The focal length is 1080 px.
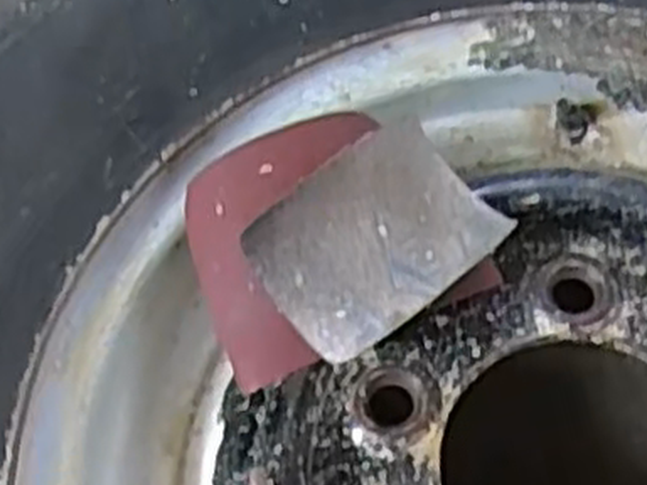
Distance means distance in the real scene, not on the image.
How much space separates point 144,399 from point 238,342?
52 millimetres

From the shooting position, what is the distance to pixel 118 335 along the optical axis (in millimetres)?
463

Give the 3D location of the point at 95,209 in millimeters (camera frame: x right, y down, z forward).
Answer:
(-99, -14, 474)

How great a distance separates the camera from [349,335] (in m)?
0.440

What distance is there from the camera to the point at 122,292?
0.469 metres

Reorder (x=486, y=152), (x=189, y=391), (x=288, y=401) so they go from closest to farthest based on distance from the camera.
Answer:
(x=288, y=401) → (x=189, y=391) → (x=486, y=152)

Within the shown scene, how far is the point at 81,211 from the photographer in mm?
472

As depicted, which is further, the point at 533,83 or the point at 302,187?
the point at 533,83

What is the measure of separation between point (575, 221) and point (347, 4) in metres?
0.150

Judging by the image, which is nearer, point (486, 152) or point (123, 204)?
point (123, 204)

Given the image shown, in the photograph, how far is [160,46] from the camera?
49.9cm

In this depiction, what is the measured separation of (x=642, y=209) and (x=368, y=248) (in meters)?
0.127

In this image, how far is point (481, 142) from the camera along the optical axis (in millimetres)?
547

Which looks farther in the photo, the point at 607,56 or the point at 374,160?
the point at 607,56

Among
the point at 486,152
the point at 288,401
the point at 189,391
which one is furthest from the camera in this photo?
the point at 486,152

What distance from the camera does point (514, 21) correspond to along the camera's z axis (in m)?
0.526

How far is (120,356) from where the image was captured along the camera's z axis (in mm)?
463

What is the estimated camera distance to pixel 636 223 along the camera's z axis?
1.579 feet

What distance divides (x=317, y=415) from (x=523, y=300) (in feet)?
0.346

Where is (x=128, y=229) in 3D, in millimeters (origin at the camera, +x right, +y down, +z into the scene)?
(-85, -6, 479)

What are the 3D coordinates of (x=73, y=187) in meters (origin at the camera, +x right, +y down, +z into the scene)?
(-0.107, -0.024, 0.472)

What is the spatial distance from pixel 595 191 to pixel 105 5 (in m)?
0.238

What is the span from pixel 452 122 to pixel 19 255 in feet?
0.738
